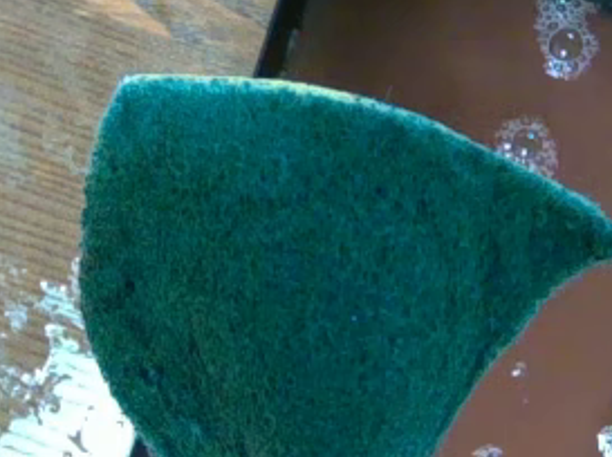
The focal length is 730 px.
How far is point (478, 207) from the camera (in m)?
0.092
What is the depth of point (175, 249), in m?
0.095
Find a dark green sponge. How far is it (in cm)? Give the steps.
Location: (330, 254)
Endpoints: (107, 110), (456, 413)
Size in pixels = sqrt((456 - 107)^2 + (413 - 110)^2) = 462 px
Actual size: about 6.0 cm
Depth = focal length * actual size / size in pixels = 730 * 6.0 / 462 = 9.5 cm
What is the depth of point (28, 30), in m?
0.255
